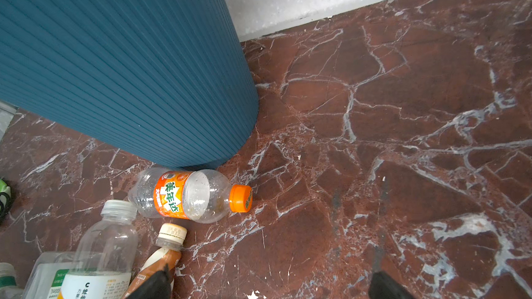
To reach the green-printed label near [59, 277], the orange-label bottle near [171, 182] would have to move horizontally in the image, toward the left.
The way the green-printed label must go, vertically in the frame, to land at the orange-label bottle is up.
